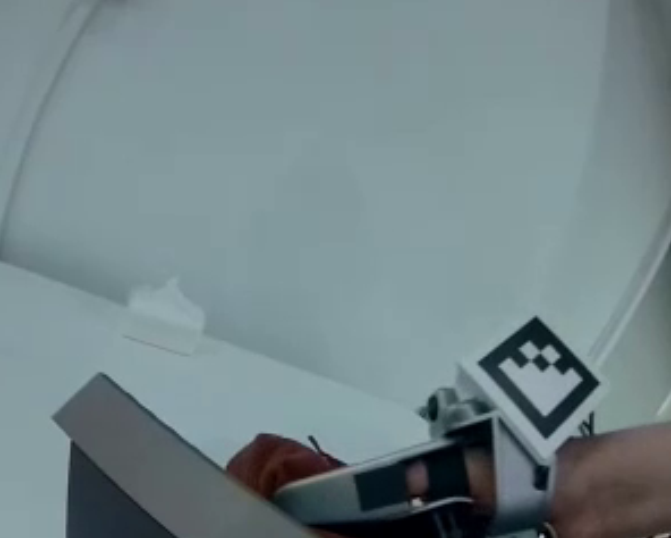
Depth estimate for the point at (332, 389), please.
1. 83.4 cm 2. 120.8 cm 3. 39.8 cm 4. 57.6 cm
4
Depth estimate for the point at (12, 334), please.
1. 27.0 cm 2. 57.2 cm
1
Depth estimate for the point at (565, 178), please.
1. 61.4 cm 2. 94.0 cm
2
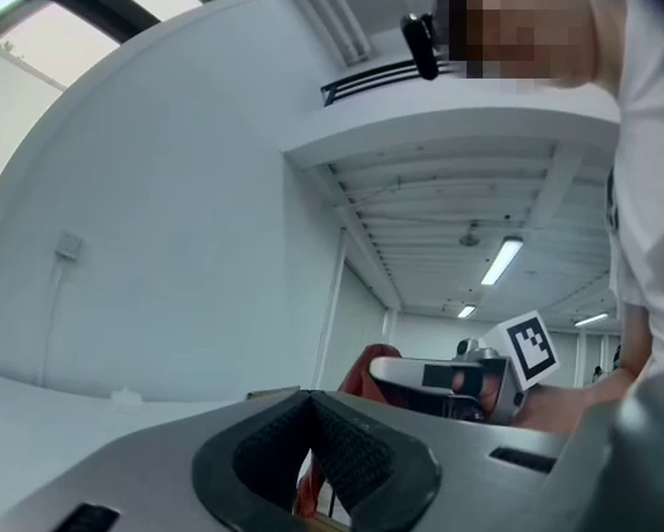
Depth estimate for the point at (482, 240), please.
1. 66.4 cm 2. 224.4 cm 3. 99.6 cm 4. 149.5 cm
2
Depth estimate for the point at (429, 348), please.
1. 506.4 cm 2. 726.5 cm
1
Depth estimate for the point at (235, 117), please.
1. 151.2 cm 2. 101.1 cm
2
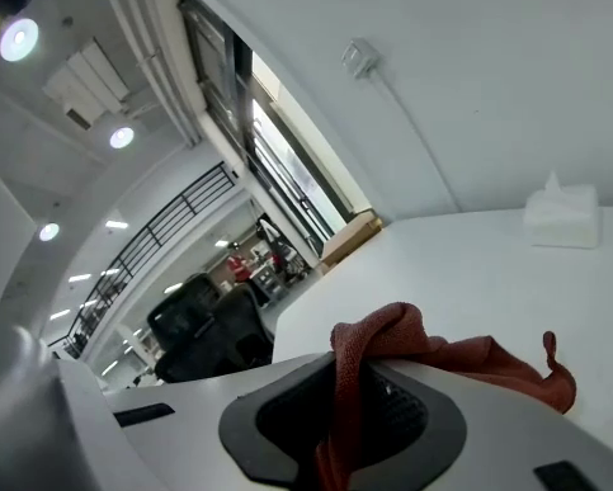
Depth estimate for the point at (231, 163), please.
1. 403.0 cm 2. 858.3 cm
1
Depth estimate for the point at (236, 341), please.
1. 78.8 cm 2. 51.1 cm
1
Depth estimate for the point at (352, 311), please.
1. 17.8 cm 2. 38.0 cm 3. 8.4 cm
2
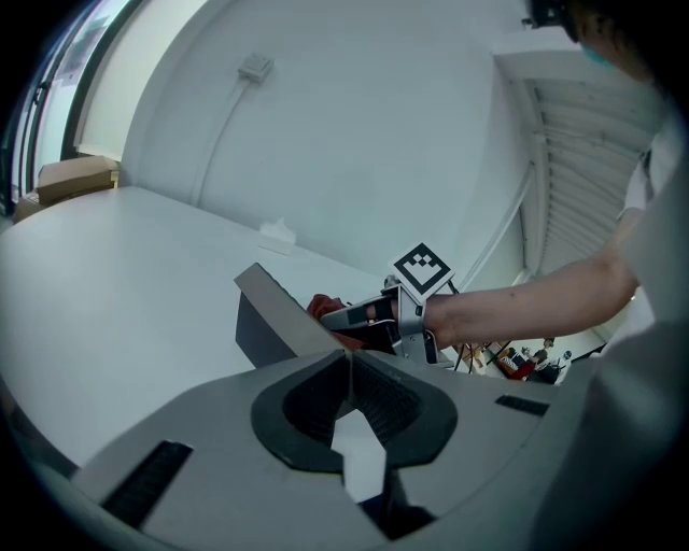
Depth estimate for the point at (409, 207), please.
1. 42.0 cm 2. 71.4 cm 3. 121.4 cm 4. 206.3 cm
2
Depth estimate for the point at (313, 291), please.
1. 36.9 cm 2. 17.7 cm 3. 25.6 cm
1
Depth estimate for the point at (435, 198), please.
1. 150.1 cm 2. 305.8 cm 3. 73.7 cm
3
